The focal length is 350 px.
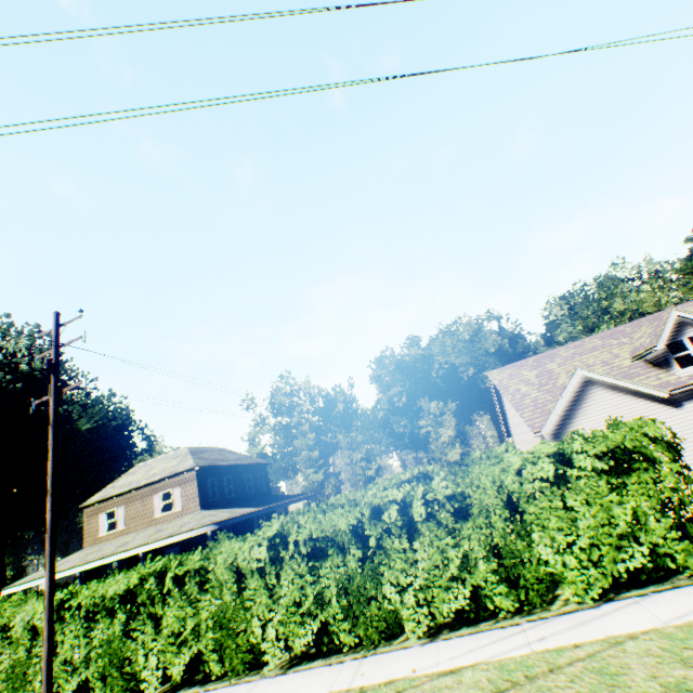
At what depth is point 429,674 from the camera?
21.2ft

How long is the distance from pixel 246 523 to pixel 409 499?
23.8m

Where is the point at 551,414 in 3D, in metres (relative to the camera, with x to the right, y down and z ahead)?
(9.84, 3.24, 16.61)

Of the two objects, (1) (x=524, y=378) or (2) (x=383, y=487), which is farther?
(2) (x=383, y=487)

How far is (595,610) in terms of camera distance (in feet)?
22.5

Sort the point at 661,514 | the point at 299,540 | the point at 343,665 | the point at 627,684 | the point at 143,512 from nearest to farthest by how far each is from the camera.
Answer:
the point at 627,684 < the point at 661,514 < the point at 343,665 < the point at 299,540 < the point at 143,512

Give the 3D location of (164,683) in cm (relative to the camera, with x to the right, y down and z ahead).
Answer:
(-532, 984, 1011)

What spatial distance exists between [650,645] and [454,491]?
395 cm

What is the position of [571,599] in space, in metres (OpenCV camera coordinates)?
(4.80, 5.40, 7.40)

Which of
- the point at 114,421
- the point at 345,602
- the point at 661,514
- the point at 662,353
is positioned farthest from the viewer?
the point at 114,421

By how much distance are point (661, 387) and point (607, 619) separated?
14203mm

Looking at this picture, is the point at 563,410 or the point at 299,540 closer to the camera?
the point at 299,540

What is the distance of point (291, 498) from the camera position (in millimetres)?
30328

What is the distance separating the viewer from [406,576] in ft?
27.6

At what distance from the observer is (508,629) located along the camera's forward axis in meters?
7.14

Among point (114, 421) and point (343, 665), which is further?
point (114, 421)

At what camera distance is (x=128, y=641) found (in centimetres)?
995

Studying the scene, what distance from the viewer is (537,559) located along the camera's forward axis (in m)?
7.77

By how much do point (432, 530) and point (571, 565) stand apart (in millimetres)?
2905

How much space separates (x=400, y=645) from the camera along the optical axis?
7840mm

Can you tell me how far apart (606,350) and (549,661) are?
19.3m

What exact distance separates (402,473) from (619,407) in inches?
842

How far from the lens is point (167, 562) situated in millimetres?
9984
